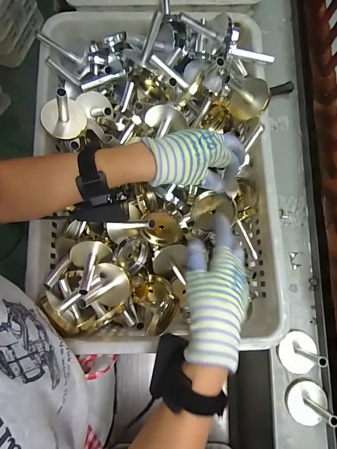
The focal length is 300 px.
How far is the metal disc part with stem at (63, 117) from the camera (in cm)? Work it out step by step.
Opposite edges: (45, 103), (80, 134)
True span ~ 7.0 cm
Apparent span = sqrt((80 - 45)**2 + (134 - 103)**2) = 47 px
Depth = focal length * true span / apparent span = 300 * 7.0 / 47 = 44.7 cm
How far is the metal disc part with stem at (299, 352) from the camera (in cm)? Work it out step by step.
Opposite edges: (295, 330), (323, 368)
True span ~ 7.3 cm
Apparent span = sqrt((323 - 295)**2 + (368 - 330)**2) = 47 px
Depth = focal length * true span / apparent span = 300 * 7.3 / 47 = 46.6 cm
